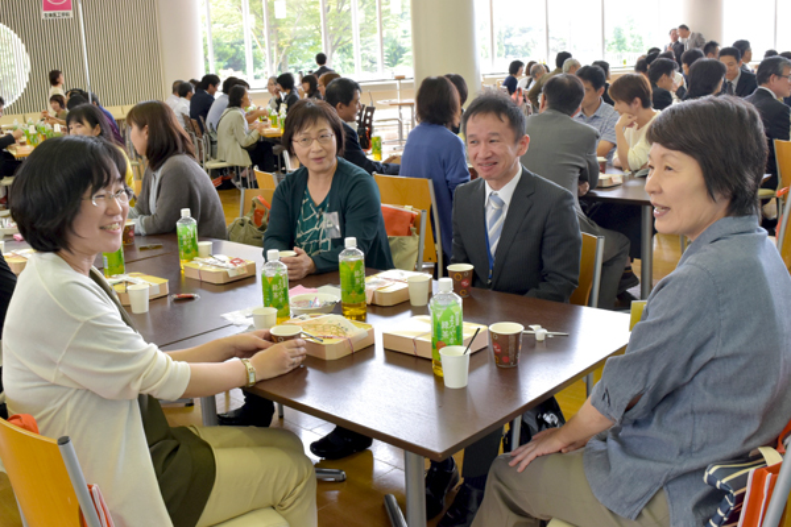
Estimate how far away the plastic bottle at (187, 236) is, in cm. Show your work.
Opposite edges: (187, 207), (183, 273)
Physical size ≈ 24.3 cm
Size in the image = √((187 − 183)² + (273 − 207)²) = 66 px
Focal length ≈ 720 px
Distance = focal length × physical size / size in the image = 720 × 24.3 / 66 = 265.1 cm
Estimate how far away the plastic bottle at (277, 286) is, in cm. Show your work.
Opposite edges: (273, 248), (277, 323)
Physical size ≈ 20.6 cm
Size in the image = √((277 − 273)² + (323 − 248)²) = 75 px
Distance = focal length × physical size / size in the image = 720 × 20.6 / 75 = 197.8 cm
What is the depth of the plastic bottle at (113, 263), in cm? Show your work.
Opposite edges: (121, 246), (121, 274)
Physical size ≈ 10.0 cm
Size in the image = 274 − 246 = 28 px
Distance = focal length × physical size / size in the image = 720 × 10.0 / 28 = 257.1 cm
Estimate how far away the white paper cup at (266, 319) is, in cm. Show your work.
Opposite edges: (252, 317), (276, 317)
Physical size ≈ 6.5 cm
Size in the image = 276 − 252 = 24 px
Distance = focal length × physical size / size in the image = 720 × 6.5 / 24 = 195.0 cm
